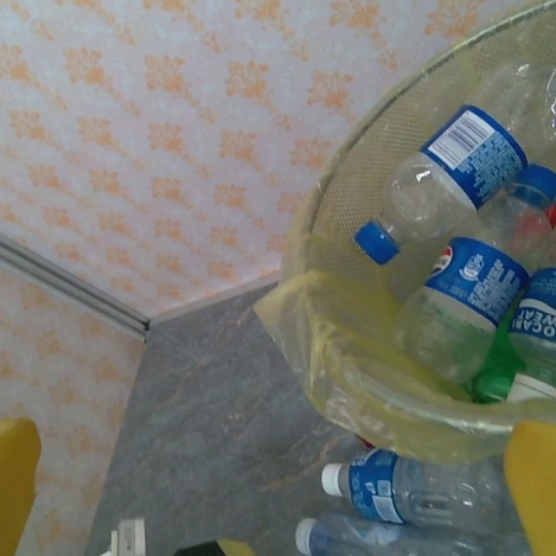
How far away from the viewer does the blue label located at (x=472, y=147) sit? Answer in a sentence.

From where the picture was taken, the blue label located at (x=472, y=147) is about 28.3 cm away.

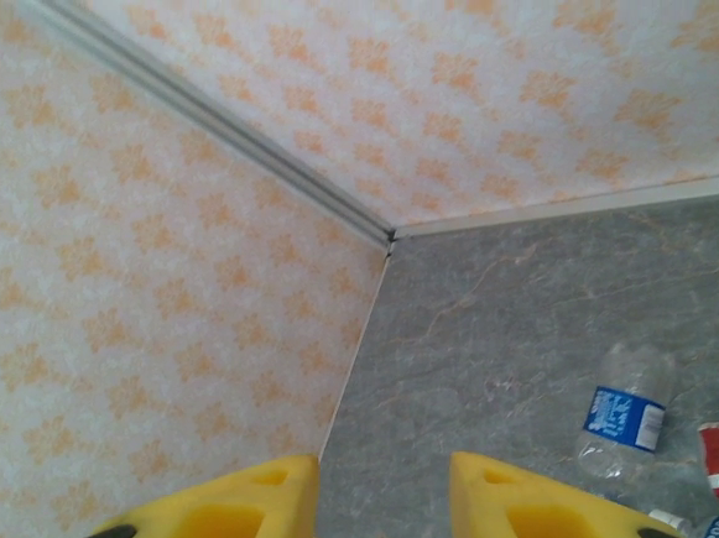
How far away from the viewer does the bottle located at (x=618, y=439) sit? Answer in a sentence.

From where the picture was taken, the bottle located at (x=618, y=439) is about 39.1 cm away.

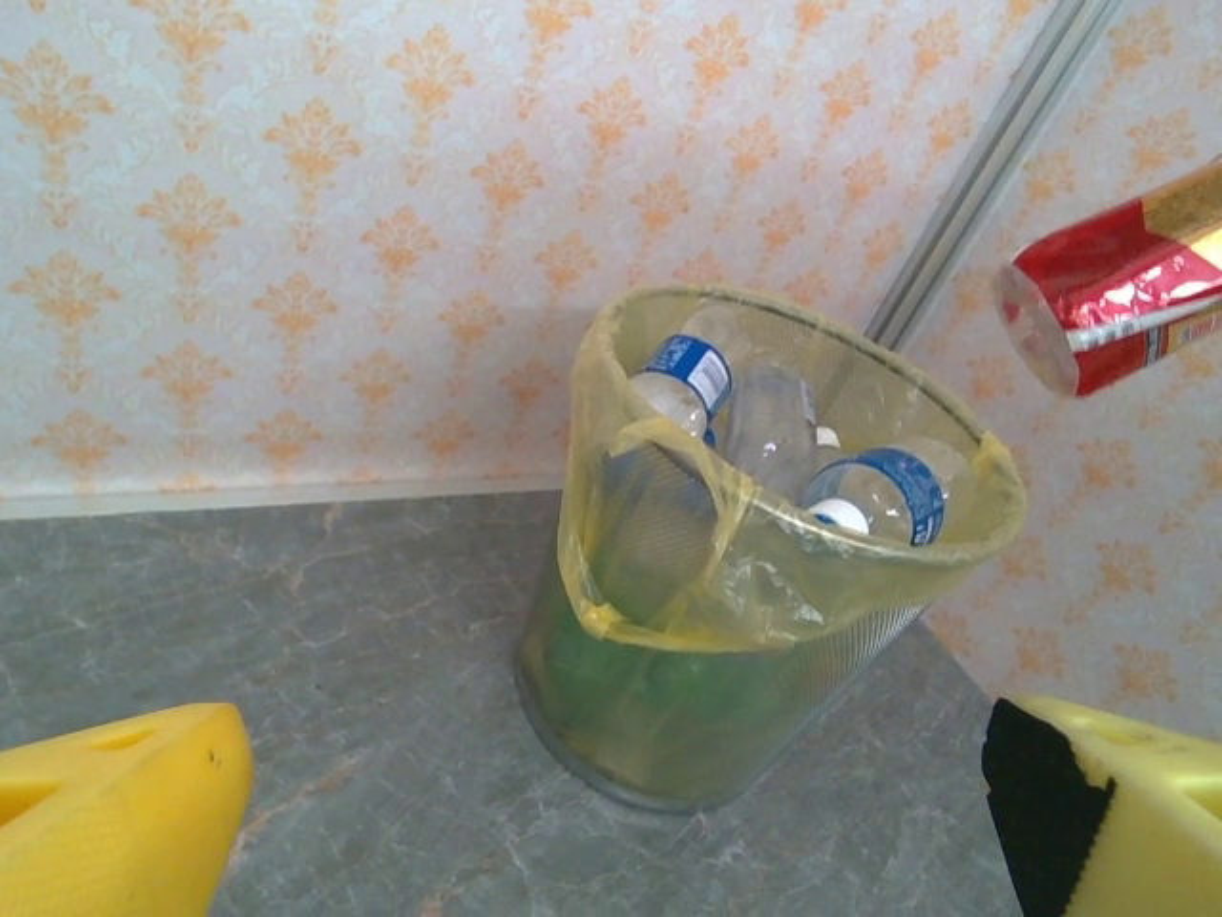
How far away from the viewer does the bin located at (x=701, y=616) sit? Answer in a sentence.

From where the picture was taken, the bin located at (x=701, y=616) is about 35.5 cm away.

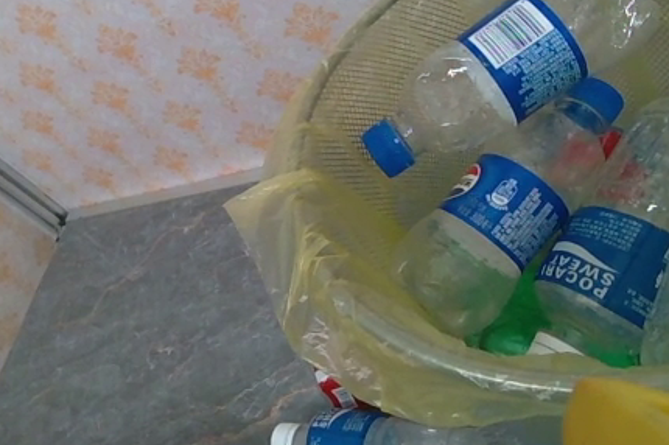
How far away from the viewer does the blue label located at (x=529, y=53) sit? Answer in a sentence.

From where the picture was taken, the blue label located at (x=529, y=53) is about 29.6 cm away.

